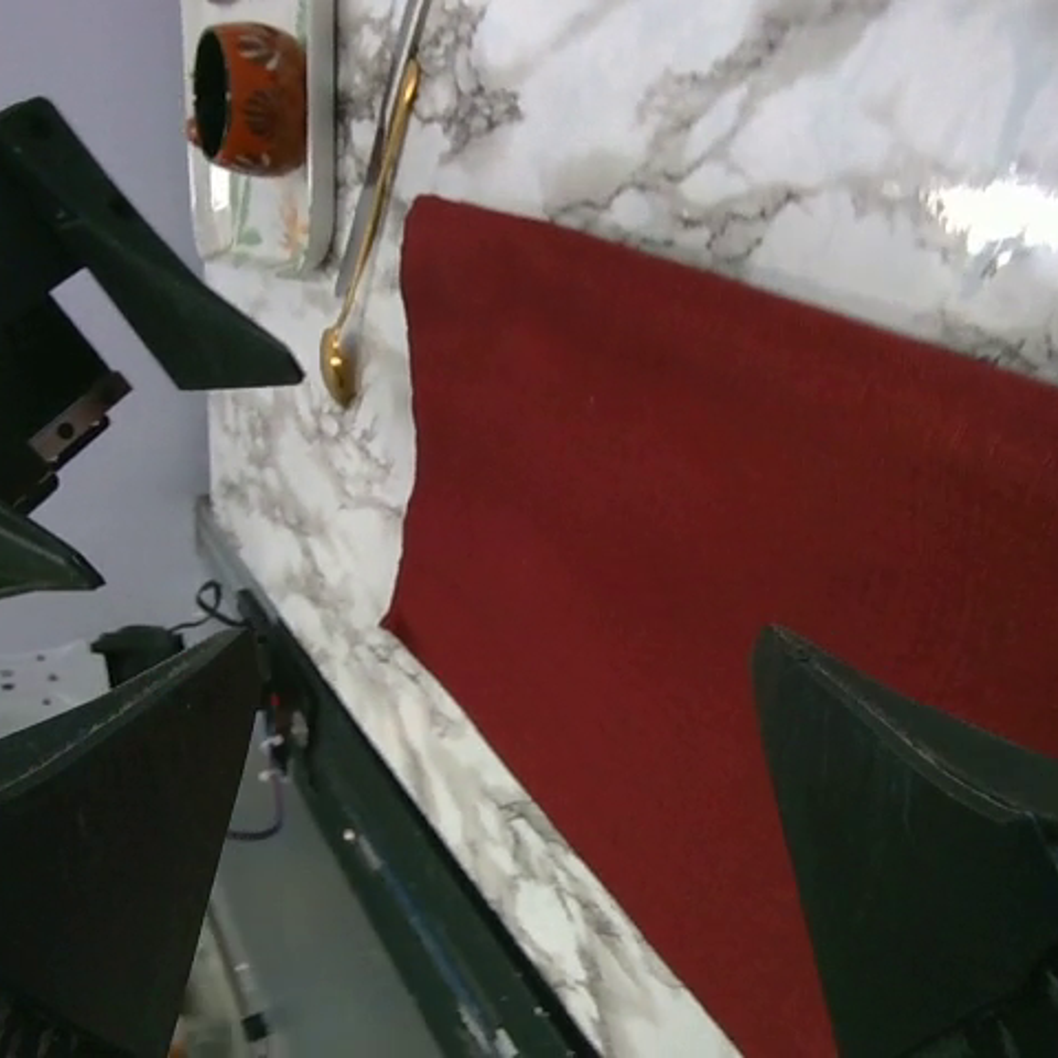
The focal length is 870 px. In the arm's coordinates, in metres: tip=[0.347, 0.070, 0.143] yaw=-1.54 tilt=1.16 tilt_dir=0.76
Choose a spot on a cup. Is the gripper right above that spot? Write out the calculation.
Cup: at (250, 65)
Where the gripper would land: (930, 576)
Error right in the picture ≈ -0.372 m
Error up in the picture ≈ 0.238 m
Picture right, in the arm's axes = (cos(yaw), sin(yaw)) = (cos(-1.54), sin(-1.54)) = (0.031, -1.000)
Picture up, in the arm's axes = (-sin(yaw), cos(yaw)) = (1.000, 0.031)
Move = error right × picture right + error up × picture up = -0.372 × (0.031, -1.000) + 0.238 × (1.000, 0.031) = (0.226, 0.379) m
New position = tip + move = (0.347, 0.070) + (0.226, 0.379) = (0.573, 0.449) m
Length of the move = √(0.226² + 0.379²) = 0.441 m
Lined up (within 0.02 m)? 0.441 ≥ 0.02, so no
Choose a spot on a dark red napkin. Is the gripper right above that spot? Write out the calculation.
Dark red napkin: at (675, 461)
Where the gripper would land: (930, 576)
Error right in the picture ≈ -0.094 m
Error up in the picture ≈ 0.026 m
Picture right, in the arm's axes = (cos(yaw), sin(yaw)) = (cos(-1.54), sin(-1.54)) = (0.031, -1.000)
Picture up, in the arm's axes = (-sin(yaw), cos(yaw)) = (1.000, 0.031)
Move = error right × picture right + error up × picture up = -0.094 × (0.031, -1.000) + 0.026 × (1.000, 0.031) = (0.023, 0.095) m
New position = tip + move = (0.347, 0.070) + (0.023, 0.095) = (0.370, 0.165) m
Length of the move = √(0.023² + 0.095²) = 0.098 m
Lined up (within 0.02 m)? 0.098 ≥ 0.02, so no
